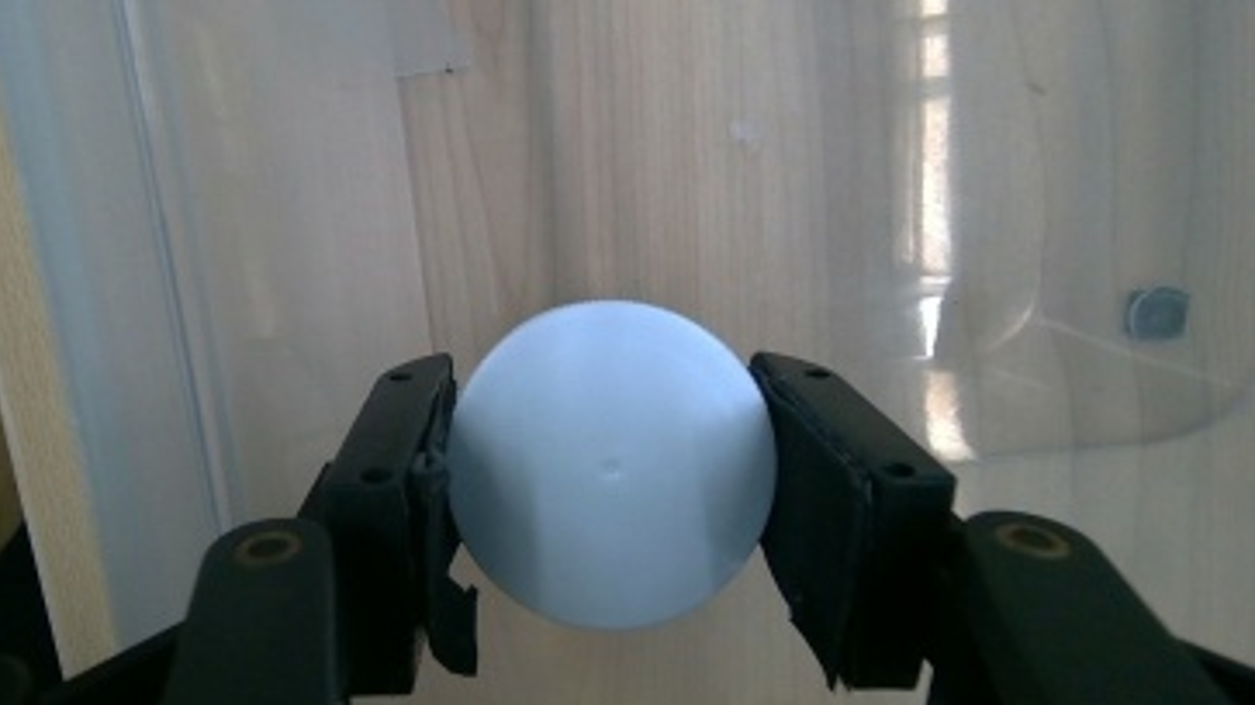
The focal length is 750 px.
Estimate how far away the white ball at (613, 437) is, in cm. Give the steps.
Physical size ≈ 3.9 cm
Endpoints: (613, 302), (613, 627)
Size in the image = 627 - 302 = 325 px
Depth = focal length · physical size / size in the image = 750 · 3.9 / 325 = 9.0 cm
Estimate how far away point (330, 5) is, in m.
0.15
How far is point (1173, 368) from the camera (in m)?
0.15
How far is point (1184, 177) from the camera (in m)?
0.15
